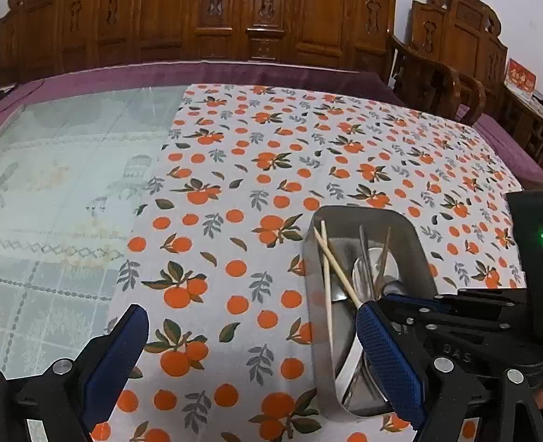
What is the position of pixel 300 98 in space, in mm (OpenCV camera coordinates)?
(69, -276, 608)

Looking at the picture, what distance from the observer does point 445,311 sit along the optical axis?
0.591 feet

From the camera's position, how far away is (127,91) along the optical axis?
0.58 metres

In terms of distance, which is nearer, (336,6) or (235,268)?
(235,268)

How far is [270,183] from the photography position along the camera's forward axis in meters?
0.40

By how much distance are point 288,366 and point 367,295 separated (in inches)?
4.05

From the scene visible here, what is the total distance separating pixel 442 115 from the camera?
0.78 meters

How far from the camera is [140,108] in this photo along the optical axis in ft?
1.72

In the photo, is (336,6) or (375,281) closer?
(375,281)

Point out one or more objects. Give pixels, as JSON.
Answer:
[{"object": "glass-topped table", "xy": [34, 191]}]

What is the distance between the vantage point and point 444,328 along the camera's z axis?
0.14 m

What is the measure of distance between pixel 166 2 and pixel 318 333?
4.492ft

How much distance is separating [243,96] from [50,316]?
0.54m

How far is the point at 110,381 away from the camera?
2.81 inches

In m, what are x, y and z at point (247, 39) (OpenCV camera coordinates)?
(-0.091, -0.793, 1.076)

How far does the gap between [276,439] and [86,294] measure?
239 mm

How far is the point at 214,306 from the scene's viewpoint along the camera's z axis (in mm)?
267

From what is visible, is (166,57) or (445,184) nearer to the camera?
(445,184)
